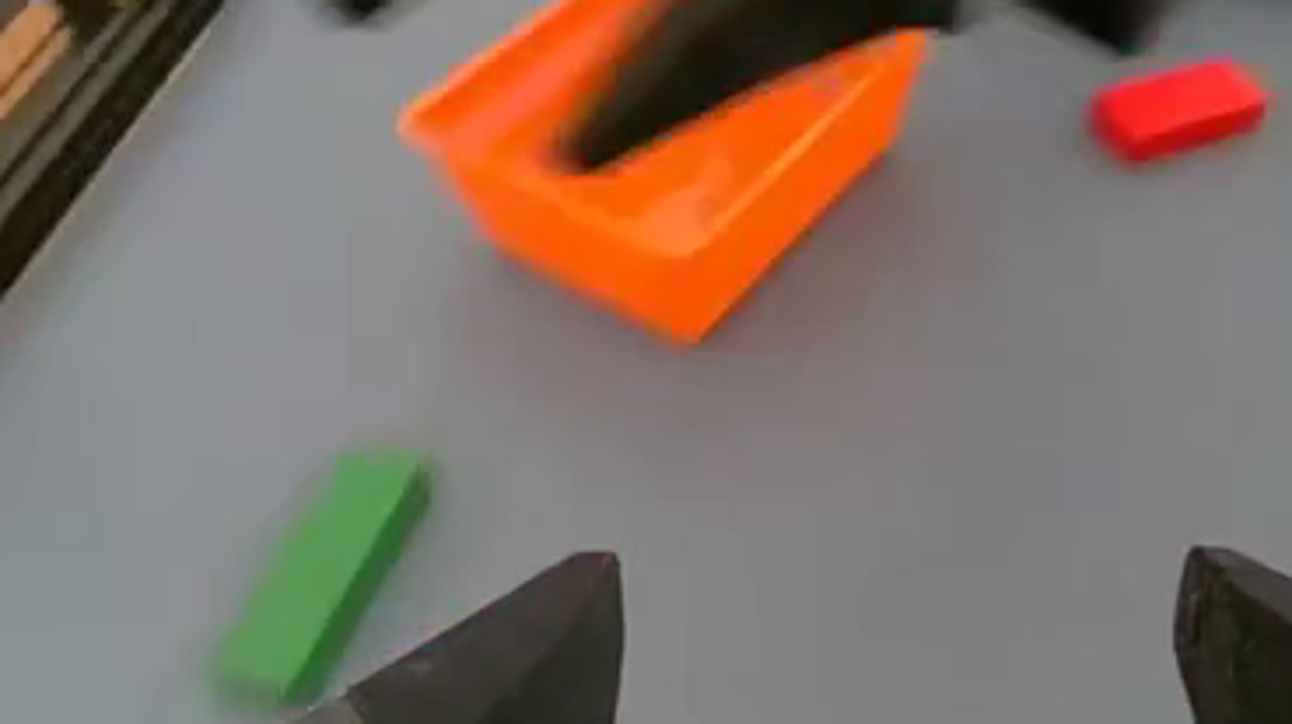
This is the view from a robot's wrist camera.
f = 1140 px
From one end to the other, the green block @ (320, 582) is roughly 3 inches.
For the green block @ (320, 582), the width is 1 inch.
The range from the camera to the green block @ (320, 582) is 12 inches.
